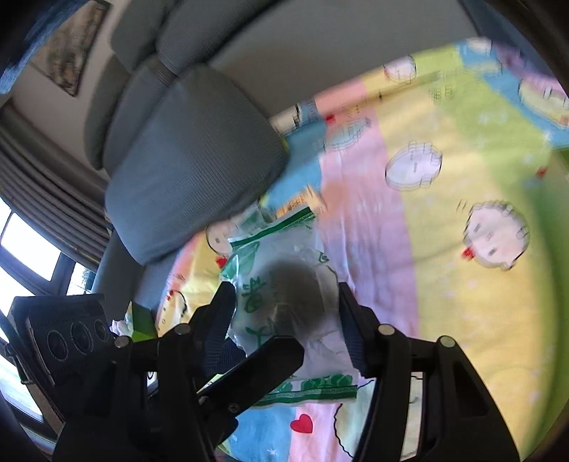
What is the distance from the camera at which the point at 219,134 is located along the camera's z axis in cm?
37.4

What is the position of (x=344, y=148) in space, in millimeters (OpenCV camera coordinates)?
(99, -145, 347)

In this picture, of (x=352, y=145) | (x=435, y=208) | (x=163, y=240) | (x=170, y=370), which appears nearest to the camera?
(x=170, y=370)

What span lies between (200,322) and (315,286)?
56 millimetres

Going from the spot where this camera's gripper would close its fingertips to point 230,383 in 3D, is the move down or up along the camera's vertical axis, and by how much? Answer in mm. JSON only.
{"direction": "down", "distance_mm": 21}

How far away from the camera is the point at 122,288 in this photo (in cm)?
79.0

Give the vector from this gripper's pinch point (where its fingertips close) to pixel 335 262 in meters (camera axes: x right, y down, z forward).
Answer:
(0.056, -0.001, 0.122)

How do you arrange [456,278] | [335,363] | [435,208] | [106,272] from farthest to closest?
[106,272], [435,208], [456,278], [335,363]

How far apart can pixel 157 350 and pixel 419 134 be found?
1.165 ft

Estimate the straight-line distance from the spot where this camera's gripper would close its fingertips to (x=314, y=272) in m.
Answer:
0.032

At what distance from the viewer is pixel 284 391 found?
0.095 m

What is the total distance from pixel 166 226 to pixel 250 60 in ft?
1.504

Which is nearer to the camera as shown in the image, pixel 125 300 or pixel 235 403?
pixel 235 403

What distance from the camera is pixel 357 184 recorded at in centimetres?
28.9

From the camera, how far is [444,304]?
144mm

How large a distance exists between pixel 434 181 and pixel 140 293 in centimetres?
98.9

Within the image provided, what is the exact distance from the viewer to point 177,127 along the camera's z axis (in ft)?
1.227

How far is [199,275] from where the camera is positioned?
42.7 centimetres

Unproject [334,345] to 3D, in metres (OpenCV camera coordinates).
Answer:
(0.025, 0.060, 0.103)

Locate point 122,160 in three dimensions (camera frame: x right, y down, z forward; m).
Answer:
(-0.545, -0.240, 0.546)

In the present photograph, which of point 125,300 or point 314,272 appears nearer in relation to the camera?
point 314,272

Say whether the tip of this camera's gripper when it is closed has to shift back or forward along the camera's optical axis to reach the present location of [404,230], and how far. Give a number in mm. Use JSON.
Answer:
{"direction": "forward", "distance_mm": 79}

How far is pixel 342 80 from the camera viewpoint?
0.384 metres

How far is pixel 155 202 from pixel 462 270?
593 mm

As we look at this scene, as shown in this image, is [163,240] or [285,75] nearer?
[285,75]

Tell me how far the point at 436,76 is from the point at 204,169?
508 mm

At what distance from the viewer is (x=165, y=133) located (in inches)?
15.34
